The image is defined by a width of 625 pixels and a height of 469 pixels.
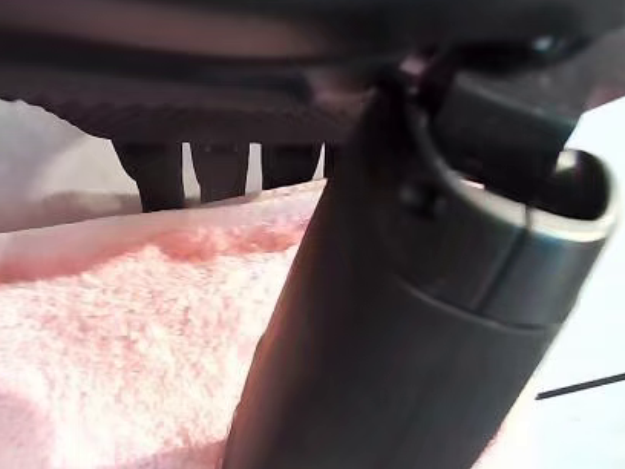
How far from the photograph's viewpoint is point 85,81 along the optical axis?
0.183 ft

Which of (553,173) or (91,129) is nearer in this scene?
(553,173)

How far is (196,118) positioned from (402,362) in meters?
0.051

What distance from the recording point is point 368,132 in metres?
0.055

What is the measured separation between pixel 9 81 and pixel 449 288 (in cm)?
5.8

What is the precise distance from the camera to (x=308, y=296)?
0.194 feet

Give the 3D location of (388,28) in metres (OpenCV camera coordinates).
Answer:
(0.007, -0.020, 0.048)

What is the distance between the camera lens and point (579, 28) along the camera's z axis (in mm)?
50

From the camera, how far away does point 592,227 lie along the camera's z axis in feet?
0.165

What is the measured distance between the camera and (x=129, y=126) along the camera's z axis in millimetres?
79

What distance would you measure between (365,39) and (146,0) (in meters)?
0.022

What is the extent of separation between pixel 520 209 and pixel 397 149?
1.4cm

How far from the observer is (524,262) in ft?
0.160

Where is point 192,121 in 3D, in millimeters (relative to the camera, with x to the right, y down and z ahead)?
(-20, -19, 78)

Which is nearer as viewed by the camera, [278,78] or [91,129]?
[278,78]

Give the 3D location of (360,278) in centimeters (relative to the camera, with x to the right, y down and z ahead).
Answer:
(0.5, 0.5, 5.3)

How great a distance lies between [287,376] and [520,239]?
3.4cm

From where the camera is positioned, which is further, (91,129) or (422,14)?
(91,129)

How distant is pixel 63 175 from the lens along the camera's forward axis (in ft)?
0.551

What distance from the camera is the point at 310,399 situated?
0.194 feet
